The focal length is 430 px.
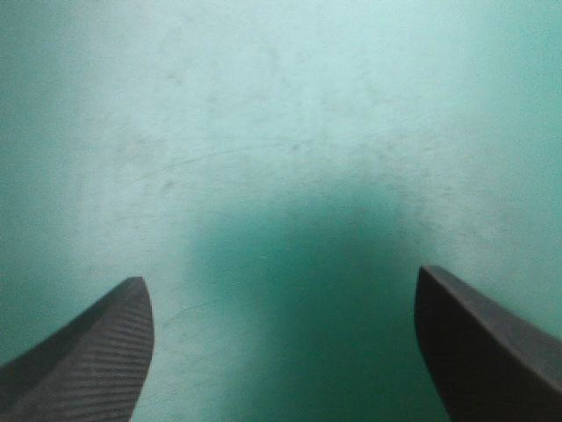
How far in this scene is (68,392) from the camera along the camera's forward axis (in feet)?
0.251

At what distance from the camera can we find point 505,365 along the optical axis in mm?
77

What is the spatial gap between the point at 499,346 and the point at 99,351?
7.7 cm

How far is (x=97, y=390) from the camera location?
8.8cm

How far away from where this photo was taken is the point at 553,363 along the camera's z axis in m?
0.072

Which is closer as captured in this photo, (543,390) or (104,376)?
(543,390)

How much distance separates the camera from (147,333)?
114mm

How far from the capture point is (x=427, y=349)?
11.2cm

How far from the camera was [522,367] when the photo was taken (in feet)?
0.236

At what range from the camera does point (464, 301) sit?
0.312 feet

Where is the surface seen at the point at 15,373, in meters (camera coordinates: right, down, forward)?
(-0.044, 0.031, 0.074)

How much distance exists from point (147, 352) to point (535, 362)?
0.088 metres

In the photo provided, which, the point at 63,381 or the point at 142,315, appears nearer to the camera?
the point at 63,381

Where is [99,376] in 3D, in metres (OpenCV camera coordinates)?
(-0.036, 0.038, 0.089)

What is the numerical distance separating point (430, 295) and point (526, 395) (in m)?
0.038

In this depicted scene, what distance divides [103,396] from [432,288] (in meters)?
0.078

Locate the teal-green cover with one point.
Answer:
[281, 133]
